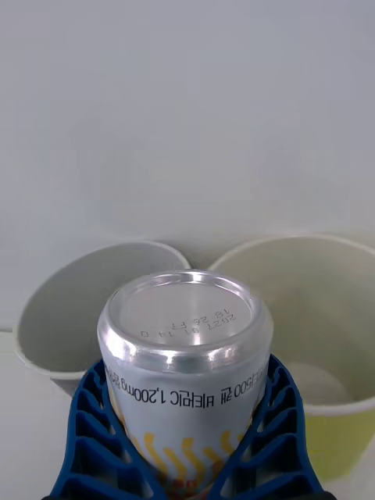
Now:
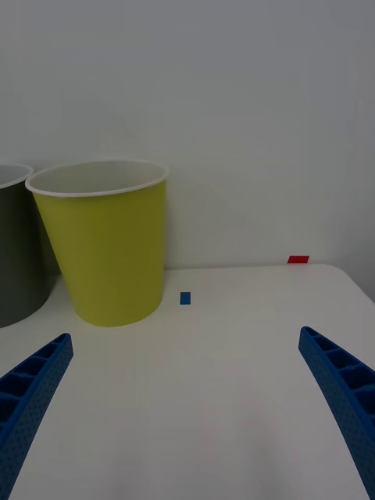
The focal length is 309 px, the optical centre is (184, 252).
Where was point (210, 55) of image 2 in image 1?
out of view
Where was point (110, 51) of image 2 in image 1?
[312, 71]
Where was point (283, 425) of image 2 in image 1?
out of view
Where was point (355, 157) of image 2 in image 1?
out of view
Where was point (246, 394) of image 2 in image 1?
out of view
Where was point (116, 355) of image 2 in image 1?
out of view
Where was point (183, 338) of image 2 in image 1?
out of view
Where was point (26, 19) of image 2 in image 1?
[169, 45]
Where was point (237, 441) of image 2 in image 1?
out of view
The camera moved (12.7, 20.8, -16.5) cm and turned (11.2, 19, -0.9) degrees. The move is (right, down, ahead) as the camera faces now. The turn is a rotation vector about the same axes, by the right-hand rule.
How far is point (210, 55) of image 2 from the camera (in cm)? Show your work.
Match in image 1: out of view, so can't triangulate
Estimated depth ≈ 46.5 cm
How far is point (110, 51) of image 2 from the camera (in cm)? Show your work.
Match in image 1: (312, 71)
Lens distortion: small
With the camera's turn undone = (312, 71) rotated by (-11.2, -19, 0.9) degrees = (199, 155)
Disparity in y = 155 - 51 = 104 px
Pixels from centre = 155 - 252 = -97 px
Depth = (focal length * move down - pixels from centre * move ahead) / disparity = (309 * 20.8 - (-97) * (-16.5)) / 104 = (6427.2 - 1600.5) / 104 = 4826.7 / 104 = 46.4 cm
